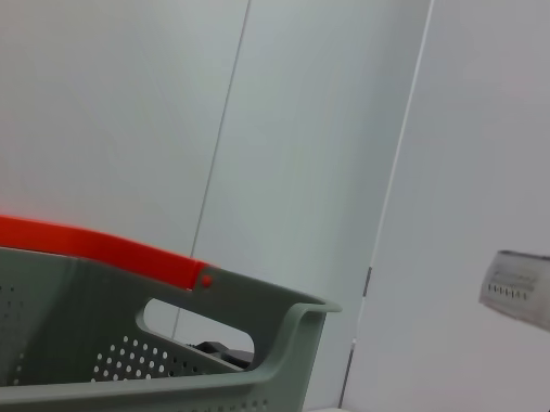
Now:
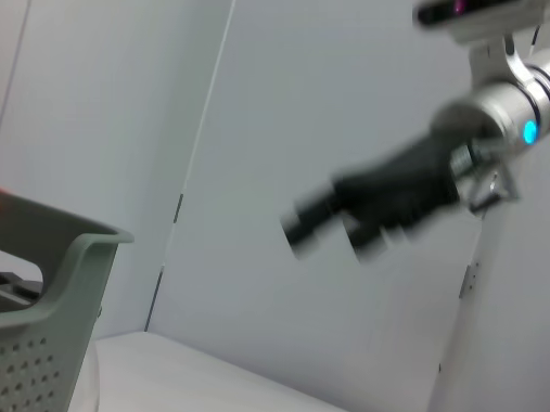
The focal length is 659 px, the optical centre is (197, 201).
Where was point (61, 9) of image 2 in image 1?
[253, 100]
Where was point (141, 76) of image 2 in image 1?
[326, 154]
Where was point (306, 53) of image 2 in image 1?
[497, 119]
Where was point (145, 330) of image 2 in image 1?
[339, 406]
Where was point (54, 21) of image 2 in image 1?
[247, 111]
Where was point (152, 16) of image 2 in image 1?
[335, 98]
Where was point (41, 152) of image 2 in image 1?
[238, 230]
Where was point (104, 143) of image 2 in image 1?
[293, 219]
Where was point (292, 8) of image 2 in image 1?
[478, 75]
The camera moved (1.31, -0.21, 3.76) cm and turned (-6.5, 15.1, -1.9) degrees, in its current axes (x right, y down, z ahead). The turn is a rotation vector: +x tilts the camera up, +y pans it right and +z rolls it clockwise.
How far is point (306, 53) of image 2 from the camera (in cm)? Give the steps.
In image 1: (497, 119)
Lens distortion: small
Corrected for the turn = (497, 119) rotated by (6.5, -15.1, 1.9) degrees = (313, 58)
Shift in x = 313 − 306 = 7 px, too small to triangulate
Depth ≈ 92.5 cm
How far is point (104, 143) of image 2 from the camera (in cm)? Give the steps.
In image 1: (293, 219)
Lens distortion: small
Corrected for the turn = (293, 219) rotated by (6.5, -15.1, 1.9) degrees = (119, 144)
Shift in x = 119 − 104 = 15 px
Pixels from centre = 119 − 197 = -78 px
Depth = (focal length × move right − pixels from centre × move ahead) ÷ shift = (659 × 1.31 − (-78) × 3.76) ÷ 15 = (863.29 − (-293.28)) ÷ 15 = 1156.57 ÷ 15 = 77.1 cm
